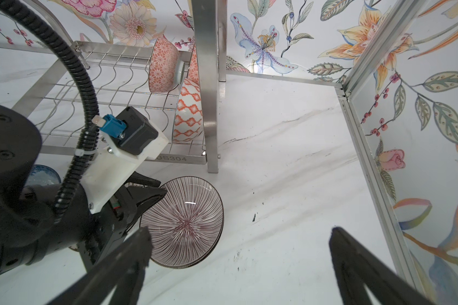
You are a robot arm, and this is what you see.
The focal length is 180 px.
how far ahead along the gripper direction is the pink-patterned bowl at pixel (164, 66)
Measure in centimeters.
33 cm
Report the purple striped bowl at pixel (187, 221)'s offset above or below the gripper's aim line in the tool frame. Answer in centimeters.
17 cm down
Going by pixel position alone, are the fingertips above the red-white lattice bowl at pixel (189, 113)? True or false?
false
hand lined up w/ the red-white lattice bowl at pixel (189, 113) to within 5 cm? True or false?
false
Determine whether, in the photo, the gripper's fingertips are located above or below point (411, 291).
above
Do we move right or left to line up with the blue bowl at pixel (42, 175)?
left
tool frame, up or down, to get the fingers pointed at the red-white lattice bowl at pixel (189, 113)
down
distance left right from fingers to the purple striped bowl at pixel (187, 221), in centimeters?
8 cm to the left
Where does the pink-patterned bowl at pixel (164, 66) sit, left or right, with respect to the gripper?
left
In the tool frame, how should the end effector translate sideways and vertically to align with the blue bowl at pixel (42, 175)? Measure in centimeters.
33 cm to the left; 11 cm down
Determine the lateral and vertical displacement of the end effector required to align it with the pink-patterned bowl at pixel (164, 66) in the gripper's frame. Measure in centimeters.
15 cm to the left; 3 cm up
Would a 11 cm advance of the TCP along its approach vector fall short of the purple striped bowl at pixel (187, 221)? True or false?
true
